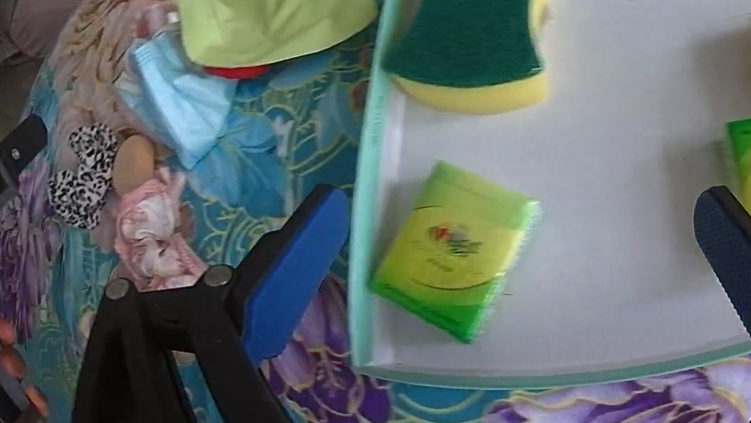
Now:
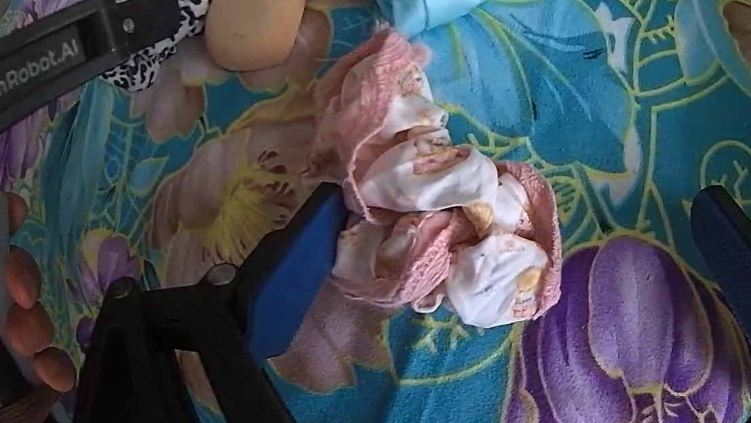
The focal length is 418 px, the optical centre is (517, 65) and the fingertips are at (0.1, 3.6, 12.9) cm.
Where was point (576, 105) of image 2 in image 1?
[263, 183]
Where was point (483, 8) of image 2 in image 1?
[223, 138]
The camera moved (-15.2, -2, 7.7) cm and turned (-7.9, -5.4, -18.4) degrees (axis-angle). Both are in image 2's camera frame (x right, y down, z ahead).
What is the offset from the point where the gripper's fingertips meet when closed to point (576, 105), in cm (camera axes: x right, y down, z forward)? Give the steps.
Match in image 1: (263, 183)
Lens distortion: too large to triangulate
Depth ≈ 13.6 cm
Right of the camera = (x − centre x) × depth ÷ focal length = (576 − 517) × 13.6 ÷ 418 = 1.9 cm
Down from the camera = (y − centre y) × depth ÷ focal length = (105 − 65) × 13.6 ÷ 418 = 1.3 cm
Offset = (right, down, depth) − fingertips = (1.9, 1.3, 13.6) − (0.1, 3.6, 12.9) = (1.8, -2.3, 0.7) cm
Between the fingers? no
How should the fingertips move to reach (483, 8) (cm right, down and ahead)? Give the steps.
Match in image 1: (223, 138)
Lens distortion: too large to triangulate
Depth ≈ 15.3 cm
Right of the camera = (x − centre x) × depth ÷ focal length = (483 − 517) × 15.3 ÷ 418 = -1.2 cm
Down from the camera = (y − centre y) × depth ÷ focal length = (8 − 65) × 15.3 ÷ 418 = -2.1 cm
Offset = (right, down, depth) − fingertips = (-1.2, -2.1, 15.3) − (0.1, 3.6, 12.9) = (-1.3, -5.7, 2.4) cm
Between the fingers? no
